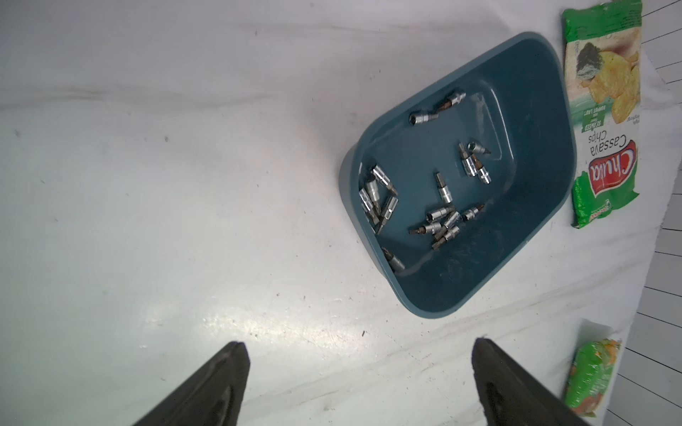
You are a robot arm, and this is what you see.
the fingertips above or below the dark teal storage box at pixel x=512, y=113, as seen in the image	Below
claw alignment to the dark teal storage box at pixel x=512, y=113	Right 19.2 centimeters, then up 6.0 centimeters
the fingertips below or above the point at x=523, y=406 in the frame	Above
